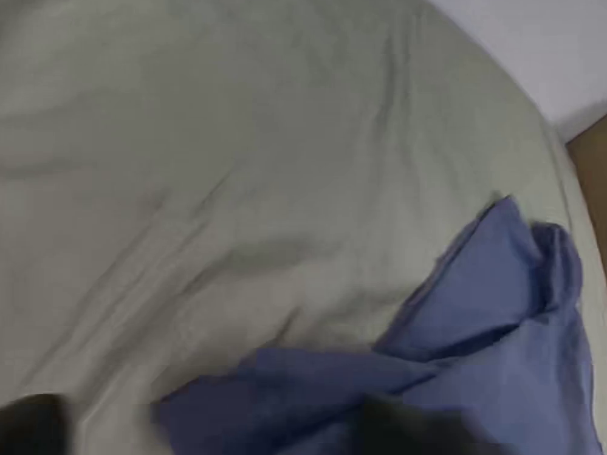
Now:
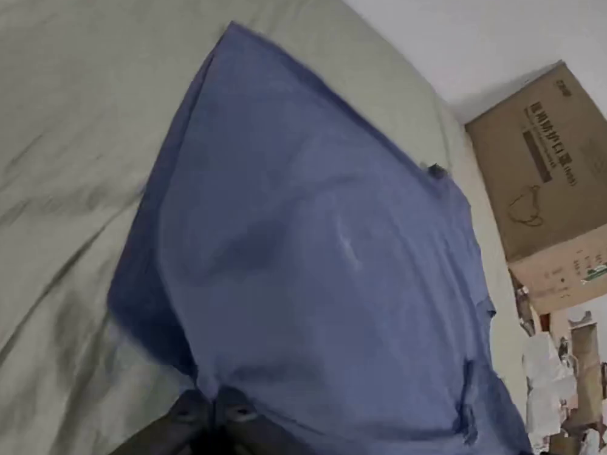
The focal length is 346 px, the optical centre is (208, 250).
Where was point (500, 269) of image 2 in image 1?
[604, 301]
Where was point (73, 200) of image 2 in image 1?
[272, 254]
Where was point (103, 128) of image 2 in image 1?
[289, 167]
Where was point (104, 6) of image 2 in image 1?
[252, 23]
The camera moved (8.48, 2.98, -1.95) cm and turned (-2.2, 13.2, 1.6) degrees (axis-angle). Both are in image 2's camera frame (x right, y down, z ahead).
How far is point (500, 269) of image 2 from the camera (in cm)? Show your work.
Match in image 1: (604, 301)
Lens distortion: too large to triangulate
Depth by eye ≈ 68.1 cm
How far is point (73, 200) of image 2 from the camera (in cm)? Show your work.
Match in image 1: (272, 254)
Lens distortion: too large to triangulate
Depth by eye ≈ 23.0 cm
